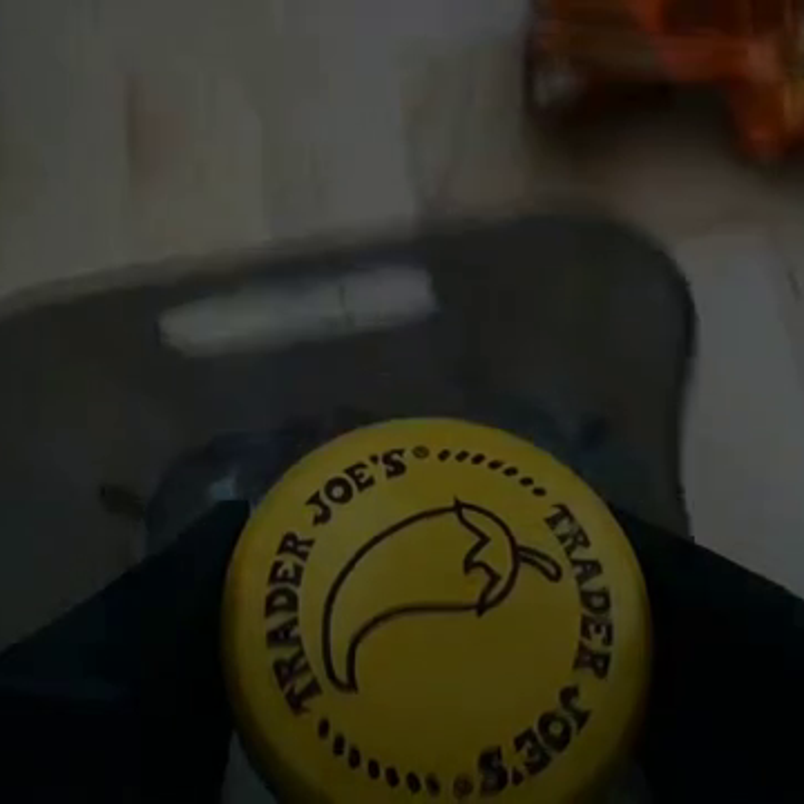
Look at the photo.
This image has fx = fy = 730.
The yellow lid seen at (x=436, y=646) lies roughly 3.7 centimeters from the fingertips.
